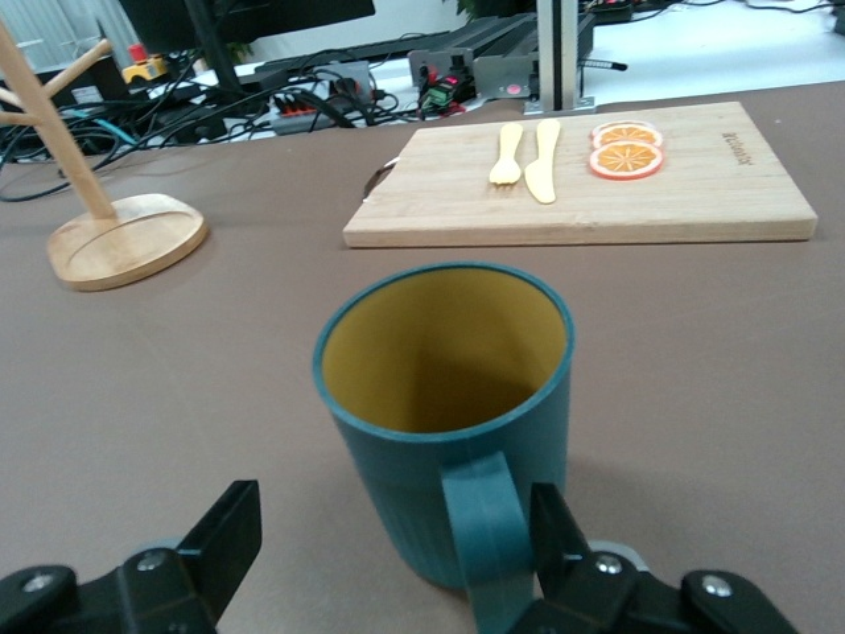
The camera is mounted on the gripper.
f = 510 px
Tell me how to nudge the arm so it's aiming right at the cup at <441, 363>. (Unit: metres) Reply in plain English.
Shift 0.016 m to the right and 0.042 m up.

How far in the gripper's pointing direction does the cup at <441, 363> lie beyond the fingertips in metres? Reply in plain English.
0.048 m ahead.

